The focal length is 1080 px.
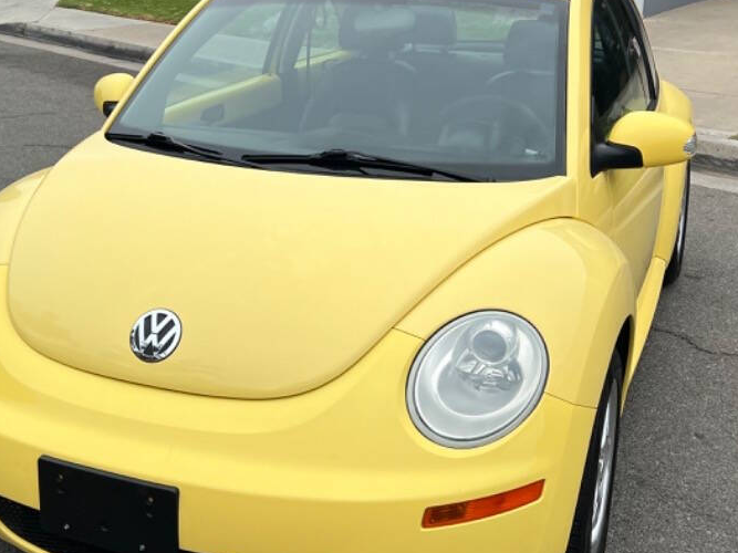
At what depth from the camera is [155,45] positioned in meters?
12.7

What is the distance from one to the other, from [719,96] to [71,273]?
8.12m

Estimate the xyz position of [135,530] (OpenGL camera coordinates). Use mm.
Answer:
(-509, -553, -2331)

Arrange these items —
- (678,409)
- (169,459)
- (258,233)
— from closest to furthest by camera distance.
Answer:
1. (169,459)
2. (258,233)
3. (678,409)

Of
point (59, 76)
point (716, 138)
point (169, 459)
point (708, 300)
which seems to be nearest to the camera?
point (169, 459)

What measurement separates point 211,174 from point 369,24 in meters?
0.88

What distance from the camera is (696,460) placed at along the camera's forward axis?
146 inches

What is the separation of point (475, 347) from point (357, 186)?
2.19 ft

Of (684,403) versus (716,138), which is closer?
(684,403)

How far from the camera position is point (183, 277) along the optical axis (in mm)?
2598

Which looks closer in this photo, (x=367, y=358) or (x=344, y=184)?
(x=367, y=358)

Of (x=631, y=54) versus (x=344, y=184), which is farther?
(x=631, y=54)

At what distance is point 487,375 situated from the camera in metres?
2.44

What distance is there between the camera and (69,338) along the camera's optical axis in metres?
2.54

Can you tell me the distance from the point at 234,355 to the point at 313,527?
1.38 feet

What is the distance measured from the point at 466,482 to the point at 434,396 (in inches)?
7.9

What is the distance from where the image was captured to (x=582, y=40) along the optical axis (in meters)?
3.42

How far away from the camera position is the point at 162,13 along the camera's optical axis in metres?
15.9

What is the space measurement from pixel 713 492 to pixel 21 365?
2.18 meters

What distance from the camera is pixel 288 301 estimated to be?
2.52 metres

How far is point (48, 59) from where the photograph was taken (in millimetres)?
12898

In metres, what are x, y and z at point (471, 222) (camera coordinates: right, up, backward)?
(0.26, 0.14, -2.77)

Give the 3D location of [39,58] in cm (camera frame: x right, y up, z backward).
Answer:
(-411, 273, -1300)
